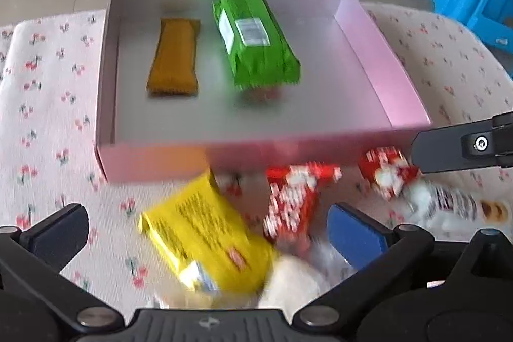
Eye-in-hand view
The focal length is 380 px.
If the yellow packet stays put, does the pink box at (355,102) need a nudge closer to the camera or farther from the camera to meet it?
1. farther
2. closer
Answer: 2.
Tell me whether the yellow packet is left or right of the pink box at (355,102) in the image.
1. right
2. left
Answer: 2.
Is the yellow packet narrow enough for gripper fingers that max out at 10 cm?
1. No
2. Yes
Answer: 2.
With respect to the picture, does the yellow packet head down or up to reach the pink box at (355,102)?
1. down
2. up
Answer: 2.
